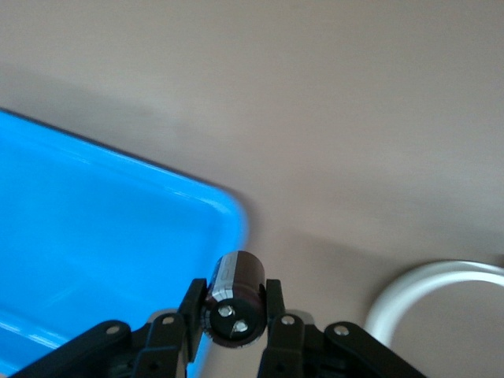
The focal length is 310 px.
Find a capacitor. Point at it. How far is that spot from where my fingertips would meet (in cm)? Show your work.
Where the fingertips would meet: at (235, 307), depth: about 16.4 cm
Capacitor: at (234, 298), depth: about 13.7 cm
Forward = object depth - fingertip depth = 13.7 - 16.4 = -2.7 cm
Right of the fingertips: about 0.1 cm
Down from the fingertips: about -1.4 cm
Straight-line distance = sqrt(forward^2 + right^2 + down^2) = sqrt((-2.7)^2 + 0.1^2 + (-1.4)^2) = 3.0 cm
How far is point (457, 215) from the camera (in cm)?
27.4
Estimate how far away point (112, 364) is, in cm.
10.4
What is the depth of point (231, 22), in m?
0.276
